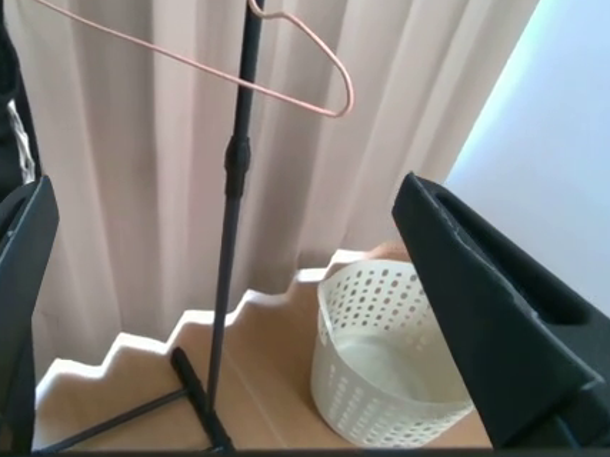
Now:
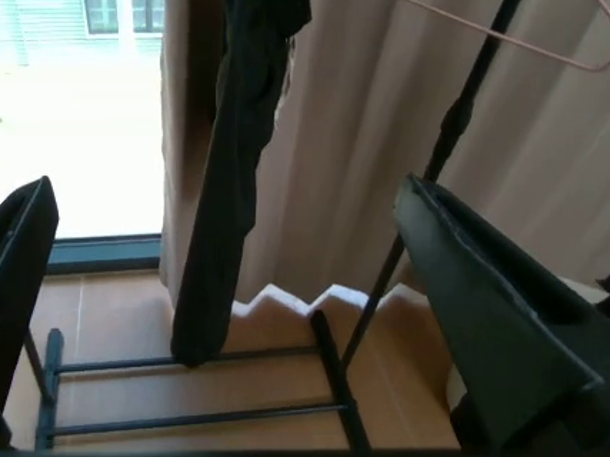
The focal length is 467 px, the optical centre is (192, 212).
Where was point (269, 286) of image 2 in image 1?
[120, 335]
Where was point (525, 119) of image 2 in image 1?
[315, 120]
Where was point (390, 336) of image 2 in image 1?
[249, 350]
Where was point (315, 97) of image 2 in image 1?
[98, 143]
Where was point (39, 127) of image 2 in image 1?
out of view
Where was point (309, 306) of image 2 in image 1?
[166, 344]
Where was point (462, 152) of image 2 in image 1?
[267, 162]
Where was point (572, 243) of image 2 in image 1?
[387, 214]
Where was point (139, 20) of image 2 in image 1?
out of view
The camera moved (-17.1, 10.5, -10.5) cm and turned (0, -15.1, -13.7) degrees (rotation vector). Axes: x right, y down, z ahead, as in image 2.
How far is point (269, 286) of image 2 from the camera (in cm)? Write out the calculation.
Same point in image 1: (120, 335)
Lens distortion: small
With the camera's turn undone = (120, 335) rotated by (0, 15.1, 13.7) degrees = (216, 328)
Disparity in x = 216 − 269 = -53 px
Pixels from centre = 216 − 192 = 24 px
Depth = (focal length × move right − pixels from centre × move ahead) / disparity = (467 × (-17.1) − 24 × (-10.5)) / (-53) = (-7985.7 − (-252)) / (-53) = -7733.7 / (-53) = 145.9 cm
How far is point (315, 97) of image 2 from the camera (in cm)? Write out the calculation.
Same point in image 1: (98, 143)
Lens distortion: small
With the camera's turn undone = (98, 143) rotated by (0, 15.1, 13.7) degrees = (240, 138)
Disparity in x = 240 − 315 = -75 px
Pixels from centre = 240 − 192 = 48 px
Depth = (focal length × move right − pixels from centre × move ahead) / disparity = (467 × (-17.1) − 48 × (-10.5)) / (-75) = (-7985.7 − (-504)) / (-75) = -7481.7 / (-75) = 99.8 cm
